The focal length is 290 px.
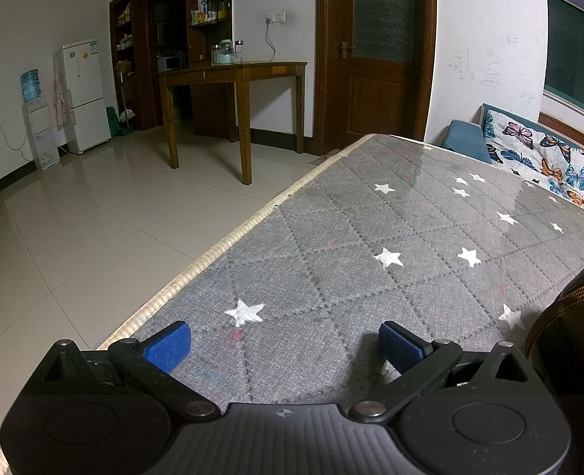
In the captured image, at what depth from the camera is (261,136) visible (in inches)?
95.49

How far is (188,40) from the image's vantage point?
227.5 centimetres

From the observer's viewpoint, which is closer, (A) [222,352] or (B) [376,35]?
(A) [222,352]

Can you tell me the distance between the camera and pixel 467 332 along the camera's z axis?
149 millimetres

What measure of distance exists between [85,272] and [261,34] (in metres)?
2.117

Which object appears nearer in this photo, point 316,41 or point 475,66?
point 475,66

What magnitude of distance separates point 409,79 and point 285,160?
1.139m

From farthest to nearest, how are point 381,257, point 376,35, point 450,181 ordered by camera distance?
point 376,35, point 450,181, point 381,257

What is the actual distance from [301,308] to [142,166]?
2.415 metres

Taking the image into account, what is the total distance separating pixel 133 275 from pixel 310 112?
1714 millimetres

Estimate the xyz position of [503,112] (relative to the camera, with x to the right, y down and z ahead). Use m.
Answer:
(1.285, -0.776, 1.303)

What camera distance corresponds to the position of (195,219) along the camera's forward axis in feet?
4.848

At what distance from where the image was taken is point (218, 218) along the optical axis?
149.1 centimetres

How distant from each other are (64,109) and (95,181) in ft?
5.022

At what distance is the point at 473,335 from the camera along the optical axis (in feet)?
0.479

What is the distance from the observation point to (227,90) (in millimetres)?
2322

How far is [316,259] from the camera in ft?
0.674

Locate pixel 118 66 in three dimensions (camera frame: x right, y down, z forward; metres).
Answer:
(-2.244, -2.279, 2.822)

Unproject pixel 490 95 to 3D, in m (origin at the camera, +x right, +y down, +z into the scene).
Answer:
(1.253, -0.910, 1.357)

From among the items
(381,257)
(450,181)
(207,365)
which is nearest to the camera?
(207,365)

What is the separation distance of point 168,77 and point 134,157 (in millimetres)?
982

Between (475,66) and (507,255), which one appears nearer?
(507,255)

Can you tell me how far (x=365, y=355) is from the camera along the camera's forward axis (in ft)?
0.461
